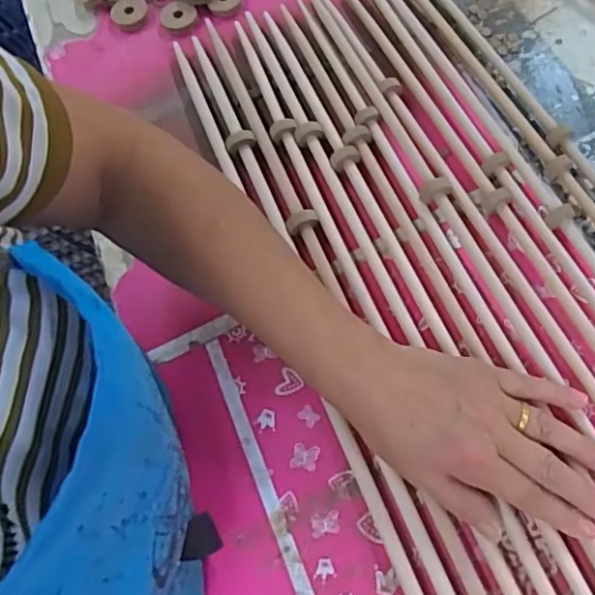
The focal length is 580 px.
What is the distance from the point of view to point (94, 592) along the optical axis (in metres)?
0.30

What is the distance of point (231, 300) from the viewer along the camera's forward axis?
397 mm

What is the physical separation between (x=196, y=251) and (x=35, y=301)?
115 millimetres

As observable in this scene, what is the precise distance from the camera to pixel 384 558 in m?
0.41

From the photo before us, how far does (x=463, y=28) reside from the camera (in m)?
0.50

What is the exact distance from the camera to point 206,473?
0.46 metres

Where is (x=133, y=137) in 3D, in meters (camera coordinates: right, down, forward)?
(-0.098, -0.104, 0.385)

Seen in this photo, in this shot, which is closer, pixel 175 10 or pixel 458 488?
pixel 458 488

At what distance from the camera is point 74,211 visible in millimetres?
408

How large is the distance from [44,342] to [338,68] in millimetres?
346

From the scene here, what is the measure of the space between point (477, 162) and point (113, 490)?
13.38 inches

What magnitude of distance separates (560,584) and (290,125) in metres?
0.39

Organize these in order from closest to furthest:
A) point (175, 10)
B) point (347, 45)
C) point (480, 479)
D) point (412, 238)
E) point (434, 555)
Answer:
point (480, 479), point (434, 555), point (412, 238), point (347, 45), point (175, 10)

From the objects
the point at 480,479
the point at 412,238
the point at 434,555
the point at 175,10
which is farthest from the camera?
the point at 175,10

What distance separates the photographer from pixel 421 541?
1.352ft

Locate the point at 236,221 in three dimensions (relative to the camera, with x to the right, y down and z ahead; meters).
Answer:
(-0.036, -0.053, 0.391)

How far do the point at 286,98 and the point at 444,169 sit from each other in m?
0.16

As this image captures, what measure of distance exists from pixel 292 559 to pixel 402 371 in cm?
14.2

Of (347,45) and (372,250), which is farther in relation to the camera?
(347,45)

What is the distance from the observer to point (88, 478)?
0.853ft

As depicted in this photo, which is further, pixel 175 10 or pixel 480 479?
pixel 175 10

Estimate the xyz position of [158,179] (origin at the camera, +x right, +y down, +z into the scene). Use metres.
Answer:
(-0.083, -0.078, 0.387)

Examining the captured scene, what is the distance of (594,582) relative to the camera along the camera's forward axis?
376mm
